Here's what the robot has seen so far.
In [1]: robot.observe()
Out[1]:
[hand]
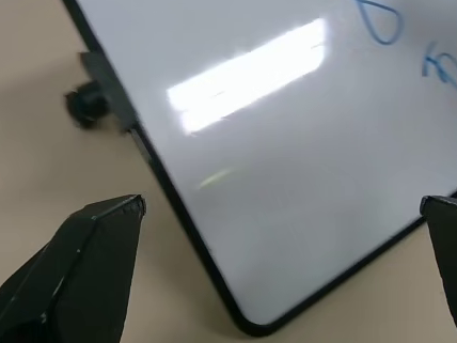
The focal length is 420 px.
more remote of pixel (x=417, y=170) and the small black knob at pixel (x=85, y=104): pixel (x=417, y=170)
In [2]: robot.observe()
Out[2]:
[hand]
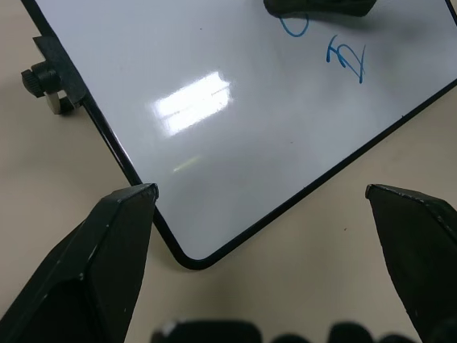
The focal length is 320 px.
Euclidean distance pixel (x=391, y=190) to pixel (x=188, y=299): 11 cm
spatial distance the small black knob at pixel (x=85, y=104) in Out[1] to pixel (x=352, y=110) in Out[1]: 11 cm
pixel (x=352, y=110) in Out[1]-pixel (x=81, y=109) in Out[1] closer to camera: pixel (x=81, y=109) in Out[1]
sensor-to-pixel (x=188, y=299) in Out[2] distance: 16 cm
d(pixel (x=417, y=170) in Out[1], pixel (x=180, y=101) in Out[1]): 12 cm
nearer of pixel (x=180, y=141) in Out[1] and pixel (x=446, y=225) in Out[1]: pixel (x=446, y=225) in Out[1]
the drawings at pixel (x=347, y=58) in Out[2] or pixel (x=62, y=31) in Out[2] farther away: the drawings at pixel (x=347, y=58) in Out[2]
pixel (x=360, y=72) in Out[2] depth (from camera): 21 cm
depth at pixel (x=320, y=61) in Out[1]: 19 cm
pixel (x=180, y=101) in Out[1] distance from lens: 17 cm
